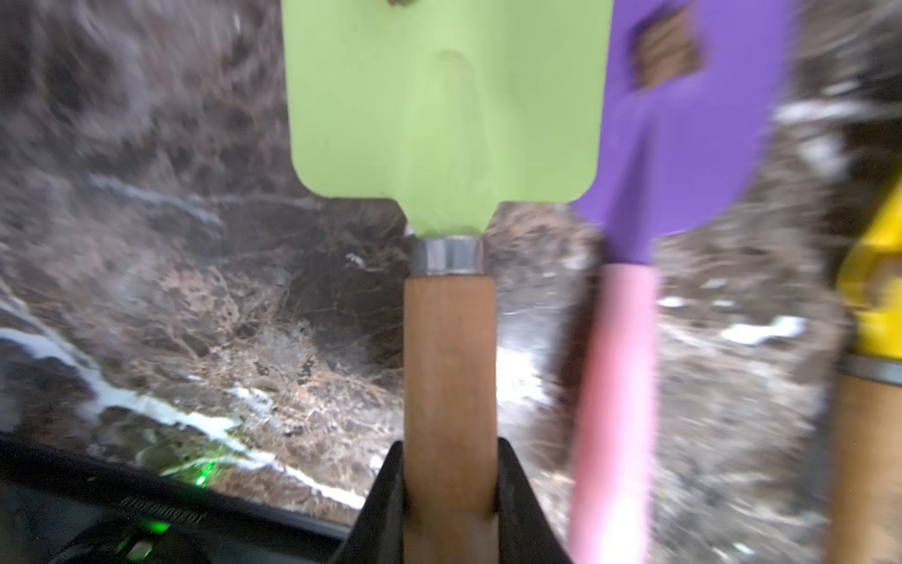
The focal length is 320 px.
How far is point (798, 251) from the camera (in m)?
0.126
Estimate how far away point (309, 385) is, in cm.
13.1
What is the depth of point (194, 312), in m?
0.124
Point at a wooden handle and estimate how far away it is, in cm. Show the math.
Position in the image: (449, 304)
Edges: (405, 420), (496, 420)
Span in the image = 496 − 405 = 91 px
Real span ≈ 2.1 cm
Depth = focal length × real span ÷ span in the image = 320 × 2.1 ÷ 91 = 7.4 cm
